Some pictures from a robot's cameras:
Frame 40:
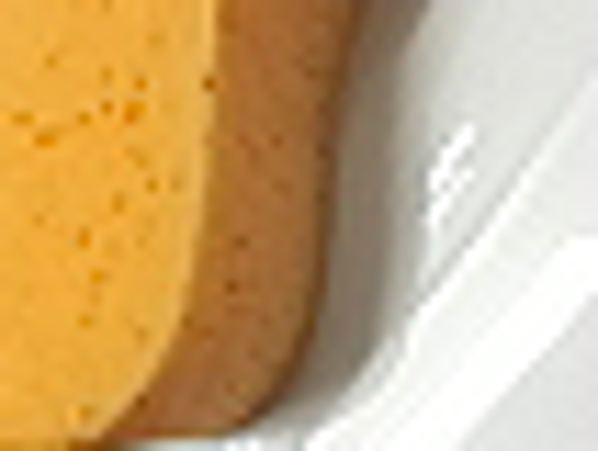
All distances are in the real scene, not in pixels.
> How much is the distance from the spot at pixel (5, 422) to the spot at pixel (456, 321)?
0.107 m.
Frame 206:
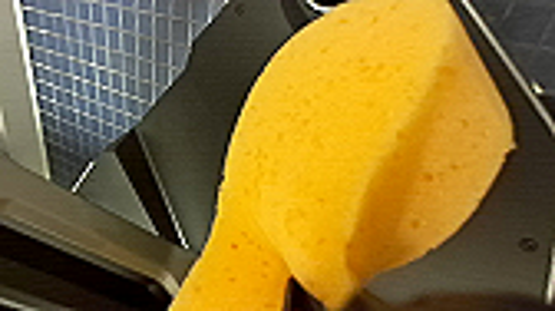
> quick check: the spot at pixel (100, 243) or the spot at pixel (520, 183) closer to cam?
The spot at pixel (520, 183).
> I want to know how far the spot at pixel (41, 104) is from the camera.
0.973 m.
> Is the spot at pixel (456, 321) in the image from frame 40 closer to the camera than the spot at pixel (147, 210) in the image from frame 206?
Yes.
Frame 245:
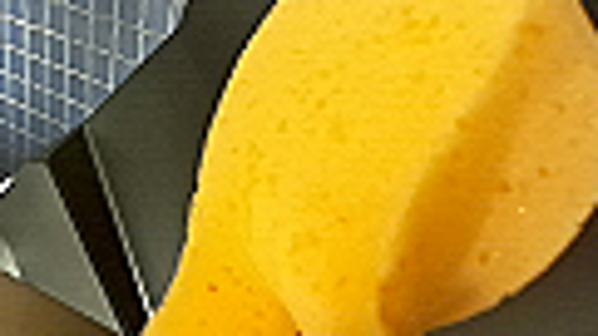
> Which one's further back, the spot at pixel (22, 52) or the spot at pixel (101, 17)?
The spot at pixel (22, 52).
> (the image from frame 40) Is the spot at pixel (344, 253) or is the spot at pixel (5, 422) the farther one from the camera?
The spot at pixel (344, 253).
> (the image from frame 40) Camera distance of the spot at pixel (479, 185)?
0.240 m.
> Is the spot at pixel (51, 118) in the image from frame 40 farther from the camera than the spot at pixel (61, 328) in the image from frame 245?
Yes.
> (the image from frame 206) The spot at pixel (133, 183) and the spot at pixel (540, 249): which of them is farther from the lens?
The spot at pixel (133, 183).
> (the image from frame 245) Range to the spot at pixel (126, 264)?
0.372 m.
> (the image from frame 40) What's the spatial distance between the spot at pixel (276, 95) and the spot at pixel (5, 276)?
0.075 m.
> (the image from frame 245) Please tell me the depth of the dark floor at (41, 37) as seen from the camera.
0.709 m.
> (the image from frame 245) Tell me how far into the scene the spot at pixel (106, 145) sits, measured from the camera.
0.383 m.
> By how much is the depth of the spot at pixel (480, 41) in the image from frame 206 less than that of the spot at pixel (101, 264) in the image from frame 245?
0.180 m.
